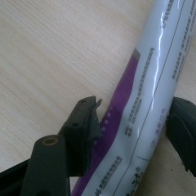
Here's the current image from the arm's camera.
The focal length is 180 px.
* **the tube at (148,106) depth:** 92 mm
* **the spot at pixel (67,70) depth:** 128 mm
* **the spot at pixel (185,174) depth:** 108 mm
